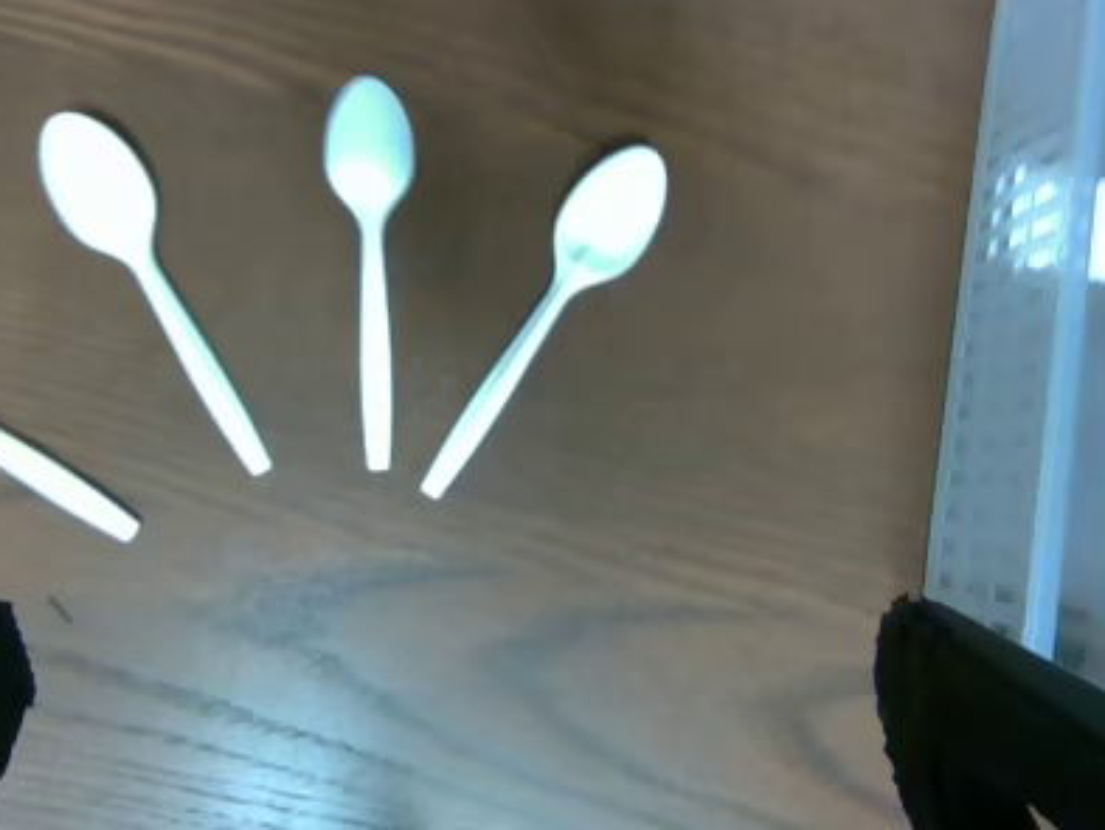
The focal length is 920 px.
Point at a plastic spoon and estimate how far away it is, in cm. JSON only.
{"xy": [99, 184], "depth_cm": 37.4}
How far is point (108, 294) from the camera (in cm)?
37.9
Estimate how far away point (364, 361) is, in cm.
37.6
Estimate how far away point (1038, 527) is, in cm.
29.1
